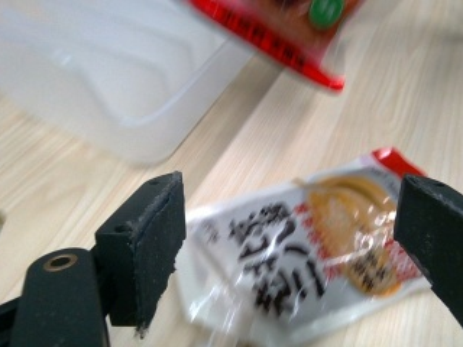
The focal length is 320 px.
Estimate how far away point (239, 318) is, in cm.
14.7
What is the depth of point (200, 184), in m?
0.204
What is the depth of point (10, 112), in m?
0.230
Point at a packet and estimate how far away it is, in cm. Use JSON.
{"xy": [294, 263], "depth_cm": 15.9}
